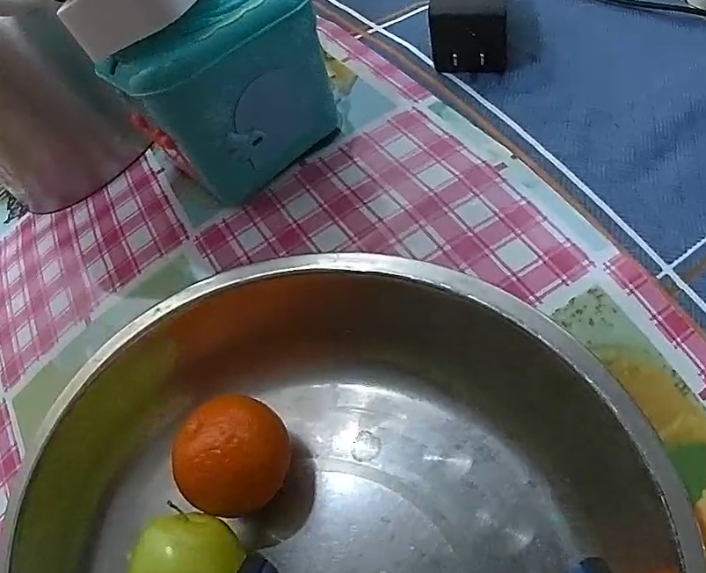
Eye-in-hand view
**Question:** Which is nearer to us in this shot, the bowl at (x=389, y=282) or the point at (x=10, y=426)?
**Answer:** bowl at (x=389, y=282)

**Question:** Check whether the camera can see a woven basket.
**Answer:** no

